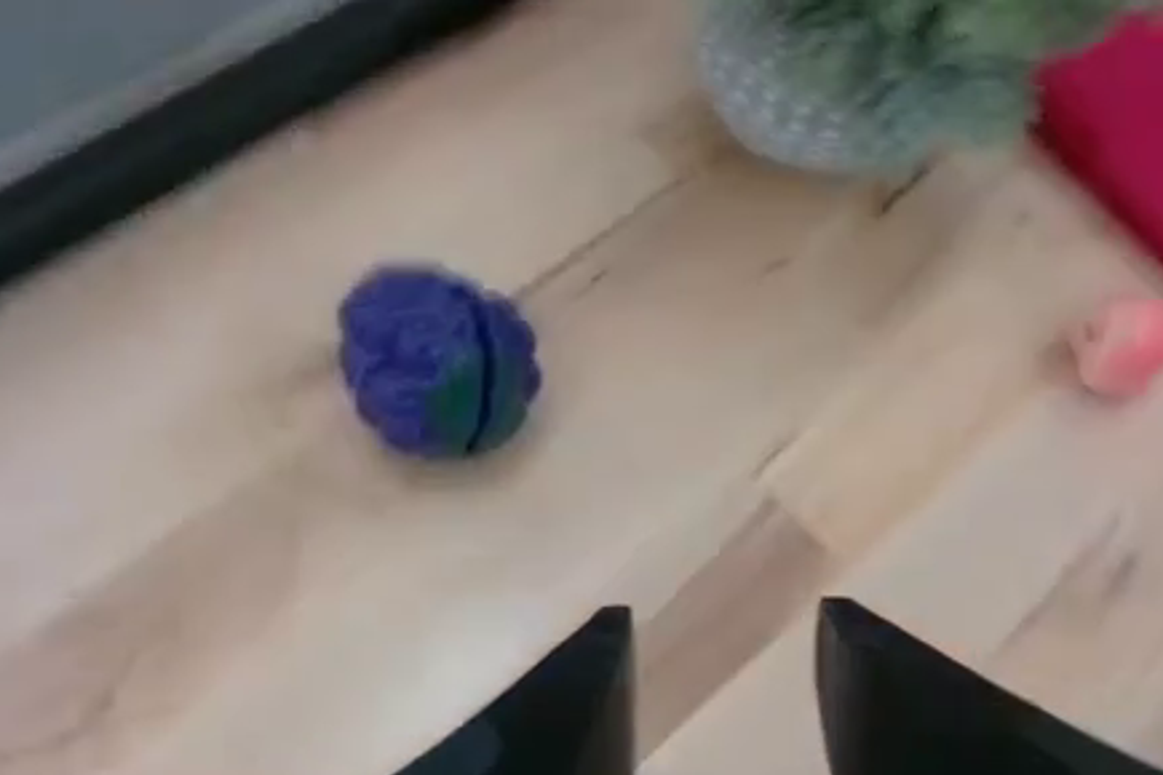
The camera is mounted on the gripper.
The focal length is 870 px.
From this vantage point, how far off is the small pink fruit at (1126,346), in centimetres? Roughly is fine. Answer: 26 centimetres
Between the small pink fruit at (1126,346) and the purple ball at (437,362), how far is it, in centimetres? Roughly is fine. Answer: 20 centimetres
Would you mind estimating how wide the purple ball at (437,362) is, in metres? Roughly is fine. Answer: 0.05 metres
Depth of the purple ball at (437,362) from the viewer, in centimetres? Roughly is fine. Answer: 21 centimetres
